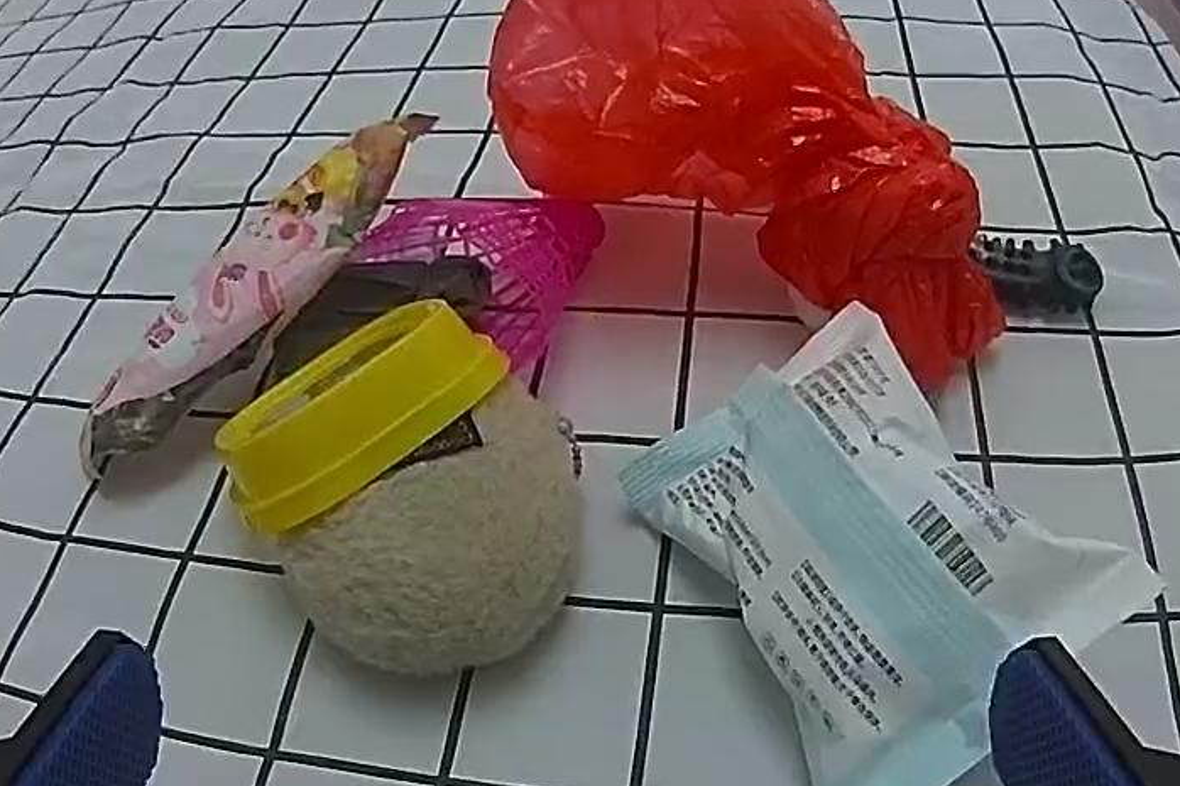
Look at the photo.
What are the camera-frame x, y, z coordinates of the round beige plush ball, in centimeters? The axes are x forward, y right, z up.
=> (19.8, -2.7, -4.2)
